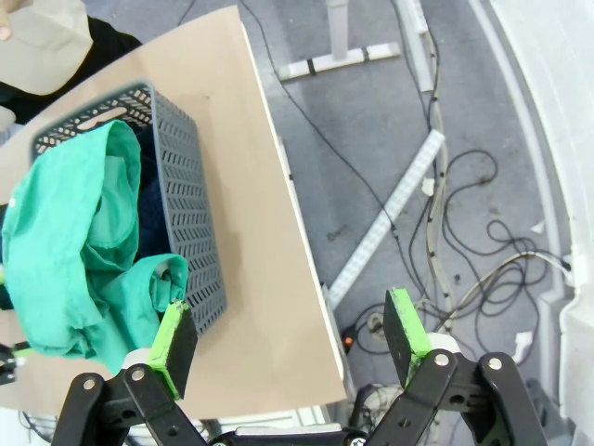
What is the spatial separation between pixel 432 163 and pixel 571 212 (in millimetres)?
617

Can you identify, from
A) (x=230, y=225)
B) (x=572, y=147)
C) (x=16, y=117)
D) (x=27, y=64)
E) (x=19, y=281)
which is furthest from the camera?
(x=572, y=147)

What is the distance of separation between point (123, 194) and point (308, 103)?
1104 mm

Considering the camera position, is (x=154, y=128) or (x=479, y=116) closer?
(x=154, y=128)

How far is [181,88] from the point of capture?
0.44m

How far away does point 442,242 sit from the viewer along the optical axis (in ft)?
4.04

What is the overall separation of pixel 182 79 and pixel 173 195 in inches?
8.37

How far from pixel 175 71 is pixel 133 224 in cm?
26.3

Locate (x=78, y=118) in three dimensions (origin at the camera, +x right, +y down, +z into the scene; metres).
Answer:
(-0.278, -0.141, 0.350)

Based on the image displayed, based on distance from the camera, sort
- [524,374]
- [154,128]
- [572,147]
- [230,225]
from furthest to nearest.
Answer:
1. [524,374]
2. [572,147]
3. [230,225]
4. [154,128]

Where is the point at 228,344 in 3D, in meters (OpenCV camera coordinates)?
(-0.095, 0.158, 0.445)

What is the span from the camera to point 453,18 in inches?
45.87

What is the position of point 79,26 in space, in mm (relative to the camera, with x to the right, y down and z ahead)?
(-471, -439, 524)

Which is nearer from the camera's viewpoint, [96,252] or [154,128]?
[96,252]

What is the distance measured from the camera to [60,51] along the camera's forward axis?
1.706ft

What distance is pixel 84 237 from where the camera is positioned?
243mm

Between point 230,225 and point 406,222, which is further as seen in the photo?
point 406,222

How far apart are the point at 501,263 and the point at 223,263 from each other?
3.915 ft

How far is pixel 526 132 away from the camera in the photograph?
1.14 m

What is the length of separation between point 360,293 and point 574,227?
92.5cm

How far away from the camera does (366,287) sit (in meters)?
1.28

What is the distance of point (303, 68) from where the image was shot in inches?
49.62

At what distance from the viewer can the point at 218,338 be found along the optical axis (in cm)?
44.7
